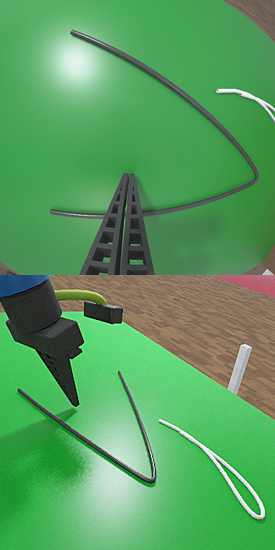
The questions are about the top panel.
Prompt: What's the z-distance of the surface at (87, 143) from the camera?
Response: 13.2 centimetres

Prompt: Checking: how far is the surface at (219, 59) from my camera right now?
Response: 14.4 centimetres

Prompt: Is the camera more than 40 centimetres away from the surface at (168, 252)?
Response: no

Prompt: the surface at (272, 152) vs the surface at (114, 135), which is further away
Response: the surface at (272, 152)

